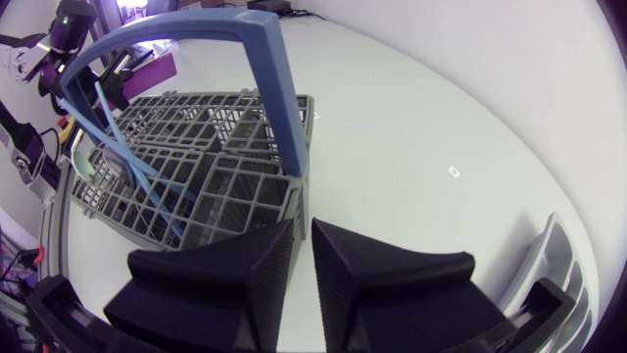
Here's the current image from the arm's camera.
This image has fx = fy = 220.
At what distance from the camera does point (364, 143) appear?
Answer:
The image puts point (364, 143) at a depth of 30.8 cm.
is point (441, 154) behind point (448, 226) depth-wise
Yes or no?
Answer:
Yes.
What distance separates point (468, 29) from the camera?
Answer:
The depth of point (468, 29) is 32.5 cm.
